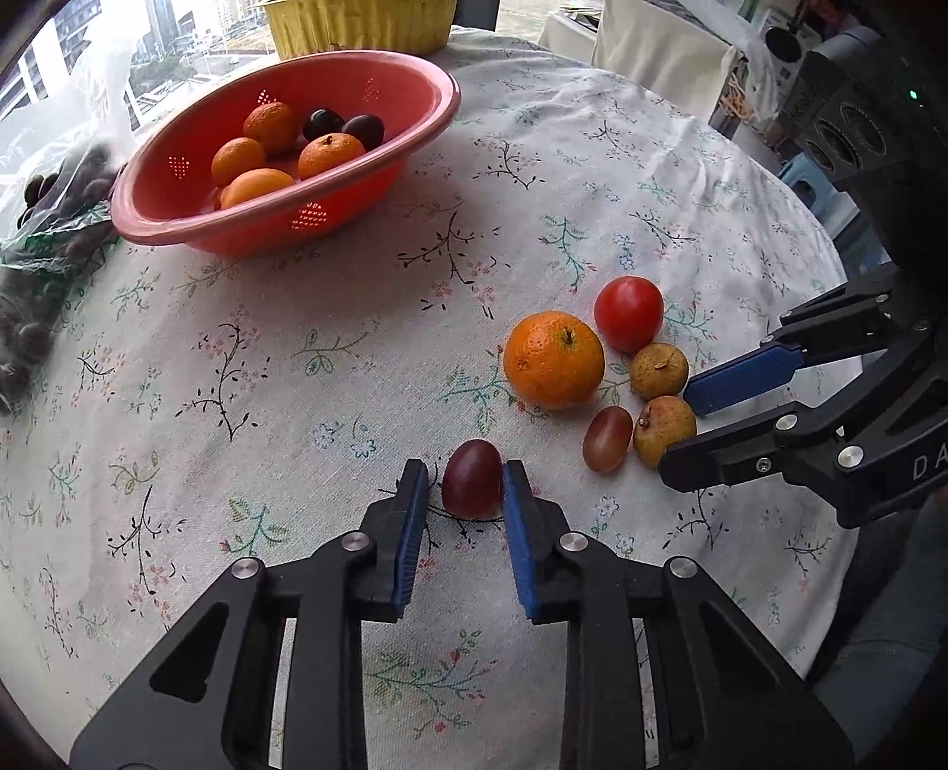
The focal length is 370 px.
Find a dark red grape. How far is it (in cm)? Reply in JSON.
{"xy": [472, 478], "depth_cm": 11.5}
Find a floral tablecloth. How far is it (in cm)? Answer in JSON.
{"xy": [355, 368], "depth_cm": 14.3}
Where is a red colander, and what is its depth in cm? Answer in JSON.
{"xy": [177, 222], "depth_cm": 9.7}
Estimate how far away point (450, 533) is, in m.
0.122
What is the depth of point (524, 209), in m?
0.185
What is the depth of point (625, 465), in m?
0.136
